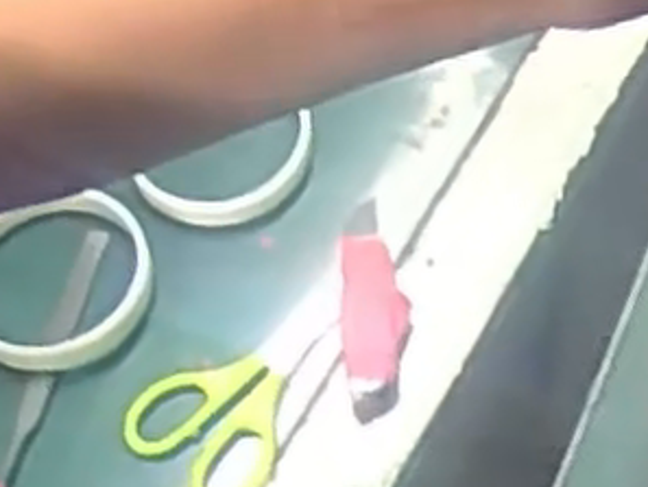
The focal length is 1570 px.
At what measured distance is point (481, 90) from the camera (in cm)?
68.3

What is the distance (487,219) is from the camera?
66.3 centimetres

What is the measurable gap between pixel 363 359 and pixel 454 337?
0.04 metres

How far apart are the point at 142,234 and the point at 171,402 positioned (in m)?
0.08

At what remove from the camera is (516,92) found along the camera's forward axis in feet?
2.22

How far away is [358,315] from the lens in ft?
2.15

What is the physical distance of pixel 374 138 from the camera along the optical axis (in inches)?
27.84

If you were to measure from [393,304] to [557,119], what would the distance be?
0.353 ft

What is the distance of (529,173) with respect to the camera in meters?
0.67

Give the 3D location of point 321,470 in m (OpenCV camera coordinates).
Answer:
(-0.001, 0.090, 0.619)

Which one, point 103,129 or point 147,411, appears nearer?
point 103,129

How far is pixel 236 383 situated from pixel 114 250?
9.0cm

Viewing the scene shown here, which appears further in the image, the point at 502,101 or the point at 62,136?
the point at 502,101

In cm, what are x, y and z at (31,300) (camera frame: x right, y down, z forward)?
(-12.8, 2.5, 69.2)

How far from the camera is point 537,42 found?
67.0 cm

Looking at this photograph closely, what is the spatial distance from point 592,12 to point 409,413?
272 millimetres

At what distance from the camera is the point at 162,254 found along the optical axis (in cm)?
69.7

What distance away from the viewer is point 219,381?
2.123ft

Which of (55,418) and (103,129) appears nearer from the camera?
(103,129)

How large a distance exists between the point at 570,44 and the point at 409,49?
0.29 metres

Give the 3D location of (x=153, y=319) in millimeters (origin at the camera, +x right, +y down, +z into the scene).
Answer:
(-72, 32, 667)
